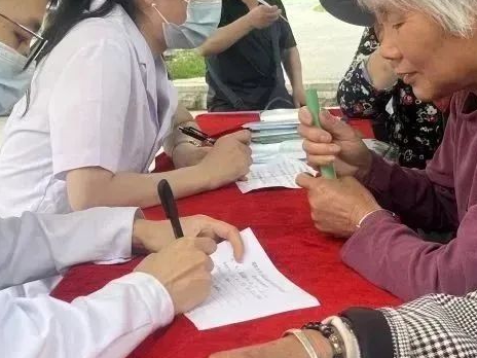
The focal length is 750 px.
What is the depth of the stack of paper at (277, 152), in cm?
241.0
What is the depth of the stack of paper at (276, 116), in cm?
292.8
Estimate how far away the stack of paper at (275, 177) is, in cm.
214.5
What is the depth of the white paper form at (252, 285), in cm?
134.4
